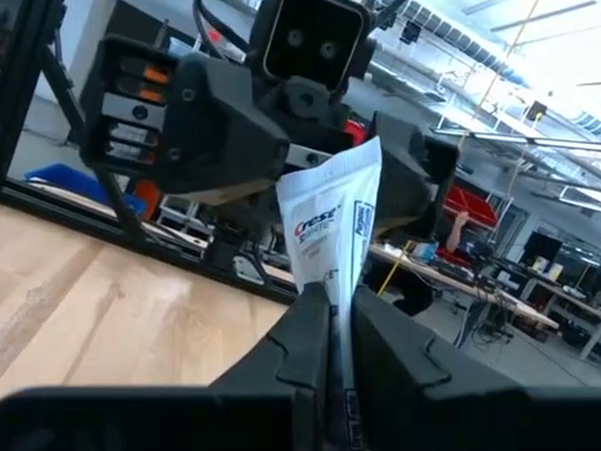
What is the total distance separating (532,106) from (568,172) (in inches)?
37.79

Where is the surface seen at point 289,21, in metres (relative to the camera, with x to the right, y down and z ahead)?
(-0.005, -0.100, 0.203)

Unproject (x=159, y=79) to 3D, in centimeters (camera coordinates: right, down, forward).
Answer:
(-6.0, -6.3, 17.5)

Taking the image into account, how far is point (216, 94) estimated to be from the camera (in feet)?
0.52

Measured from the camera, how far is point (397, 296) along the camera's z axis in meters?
3.10

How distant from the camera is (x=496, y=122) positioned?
478.9cm

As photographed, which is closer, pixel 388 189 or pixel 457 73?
pixel 388 189

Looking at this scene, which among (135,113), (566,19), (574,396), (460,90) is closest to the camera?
(574,396)

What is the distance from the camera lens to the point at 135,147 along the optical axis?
18.0 centimetres

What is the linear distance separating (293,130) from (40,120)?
4.80 meters

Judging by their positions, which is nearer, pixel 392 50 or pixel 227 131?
pixel 227 131

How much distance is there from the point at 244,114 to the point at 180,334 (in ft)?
1.32

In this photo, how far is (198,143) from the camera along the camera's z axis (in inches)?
6.56

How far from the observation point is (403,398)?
0.206 feet

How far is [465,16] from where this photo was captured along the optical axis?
13.034 feet

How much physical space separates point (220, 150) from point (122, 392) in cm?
13.3

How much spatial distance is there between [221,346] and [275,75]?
381mm

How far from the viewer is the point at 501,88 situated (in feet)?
15.03

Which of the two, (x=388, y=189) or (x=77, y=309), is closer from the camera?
(x=388, y=189)

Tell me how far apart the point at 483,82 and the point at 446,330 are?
9.198ft

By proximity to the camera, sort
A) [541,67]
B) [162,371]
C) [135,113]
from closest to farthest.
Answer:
[135,113] < [162,371] < [541,67]

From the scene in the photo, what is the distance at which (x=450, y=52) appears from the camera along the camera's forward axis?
453.7 cm

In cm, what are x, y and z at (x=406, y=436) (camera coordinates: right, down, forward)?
(1.6, 3.2, 6.2)
